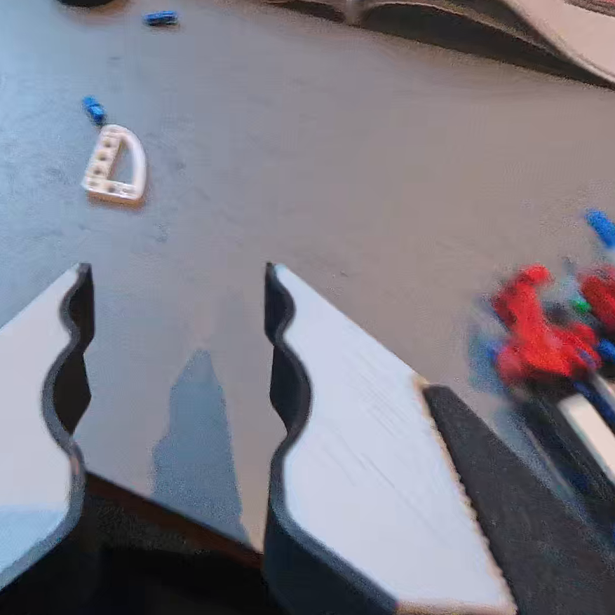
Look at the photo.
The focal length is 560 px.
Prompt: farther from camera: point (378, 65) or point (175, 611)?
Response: point (378, 65)

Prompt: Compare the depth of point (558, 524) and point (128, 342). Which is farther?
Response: point (128, 342)

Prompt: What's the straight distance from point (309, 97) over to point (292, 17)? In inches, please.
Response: 2.5 inches

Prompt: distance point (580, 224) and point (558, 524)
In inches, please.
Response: 8.7 inches

